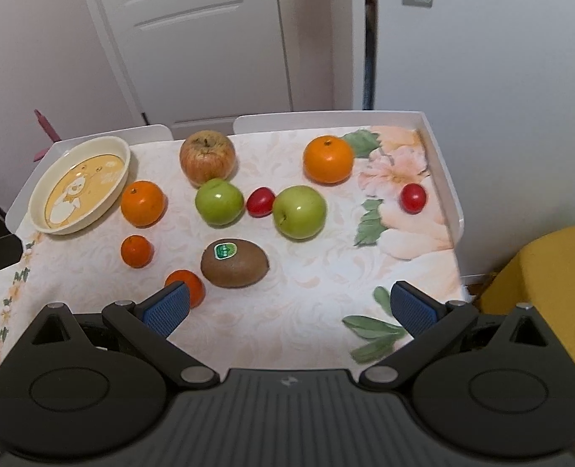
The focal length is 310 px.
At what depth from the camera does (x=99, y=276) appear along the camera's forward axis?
33.0cm

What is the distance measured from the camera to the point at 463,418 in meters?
0.042

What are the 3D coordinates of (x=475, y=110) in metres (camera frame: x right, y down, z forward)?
(0.335, -0.211, 0.452)

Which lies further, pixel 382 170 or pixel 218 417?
pixel 382 170

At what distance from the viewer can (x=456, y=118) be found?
1.547 ft

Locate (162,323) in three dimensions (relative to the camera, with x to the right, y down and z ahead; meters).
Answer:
(-0.047, 0.034, 0.108)

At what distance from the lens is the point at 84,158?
1.505 ft

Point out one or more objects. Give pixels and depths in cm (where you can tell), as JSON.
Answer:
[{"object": "kiwi", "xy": [234, 262], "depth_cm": 28.8}, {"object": "white cabinet", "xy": [494, 57], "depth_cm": 36.1}, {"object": "red-yellow apple", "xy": [207, 156], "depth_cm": 34.9}, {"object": "yellow seat", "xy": [552, 288]}]

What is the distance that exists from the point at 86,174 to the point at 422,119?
53.1 centimetres

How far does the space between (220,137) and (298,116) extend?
0.117 m

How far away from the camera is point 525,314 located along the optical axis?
71 mm

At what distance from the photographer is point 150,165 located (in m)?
0.437

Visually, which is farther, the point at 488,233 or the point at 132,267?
the point at 488,233

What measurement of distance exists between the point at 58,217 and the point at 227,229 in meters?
0.287

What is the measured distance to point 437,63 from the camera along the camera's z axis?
390 millimetres

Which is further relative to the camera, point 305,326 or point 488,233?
point 488,233

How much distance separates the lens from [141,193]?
34.6 cm

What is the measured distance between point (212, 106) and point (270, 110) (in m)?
0.285
